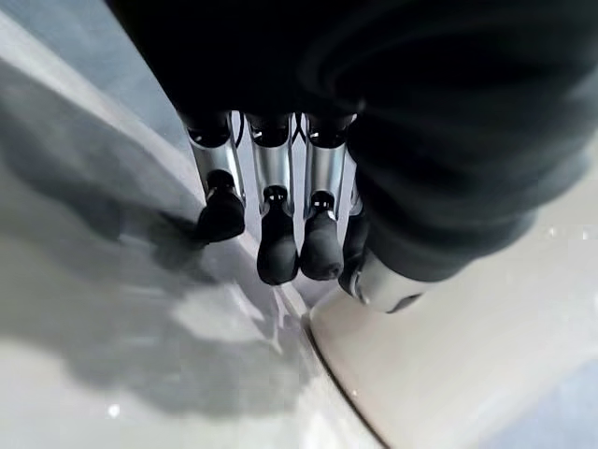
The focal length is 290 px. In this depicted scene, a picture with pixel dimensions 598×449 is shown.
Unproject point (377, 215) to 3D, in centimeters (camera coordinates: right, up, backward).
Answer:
(2.0, 0.7, -7.9)

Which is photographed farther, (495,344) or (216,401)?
(495,344)

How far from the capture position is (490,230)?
2.60 inches

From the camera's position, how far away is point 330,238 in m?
0.133

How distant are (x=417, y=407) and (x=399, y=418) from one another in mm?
11

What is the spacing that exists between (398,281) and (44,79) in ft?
0.430

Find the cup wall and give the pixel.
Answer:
(467, 375)

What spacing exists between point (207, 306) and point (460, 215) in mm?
68

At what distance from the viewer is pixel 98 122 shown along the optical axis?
10.3 cm

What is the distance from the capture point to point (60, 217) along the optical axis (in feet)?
0.172

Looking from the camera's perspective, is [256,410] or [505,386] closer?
[256,410]

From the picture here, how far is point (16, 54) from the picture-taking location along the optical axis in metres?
0.089

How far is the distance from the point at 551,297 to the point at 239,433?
16.9 cm

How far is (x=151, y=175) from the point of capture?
115 millimetres

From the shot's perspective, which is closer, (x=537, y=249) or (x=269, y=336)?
(x=269, y=336)

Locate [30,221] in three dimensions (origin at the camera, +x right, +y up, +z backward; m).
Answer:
(-0.043, 0.004, -0.046)

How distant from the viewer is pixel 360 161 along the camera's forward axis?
70 millimetres

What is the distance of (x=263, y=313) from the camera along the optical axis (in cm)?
11.7
